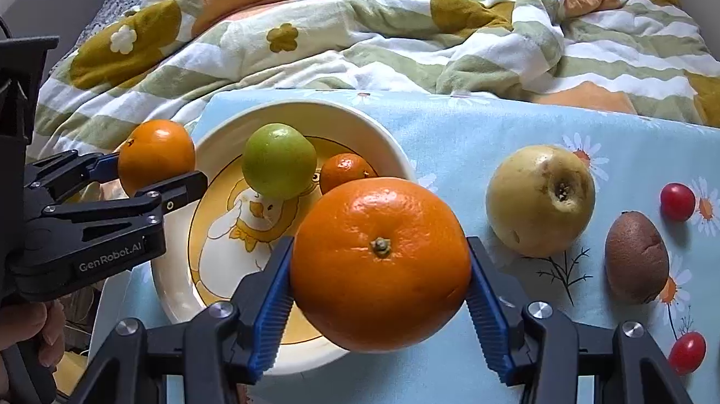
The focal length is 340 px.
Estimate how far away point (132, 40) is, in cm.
61.1
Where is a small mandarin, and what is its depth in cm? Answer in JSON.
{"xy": [344, 170], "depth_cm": 21.3}
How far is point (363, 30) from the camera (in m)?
0.625
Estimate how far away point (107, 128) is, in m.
0.560
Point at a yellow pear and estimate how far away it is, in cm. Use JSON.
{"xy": [541, 200], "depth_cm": 16.8}
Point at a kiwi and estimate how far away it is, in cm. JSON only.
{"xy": [637, 257], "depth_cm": 15.9}
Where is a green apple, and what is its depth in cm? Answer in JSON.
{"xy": [279, 159], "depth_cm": 21.1}
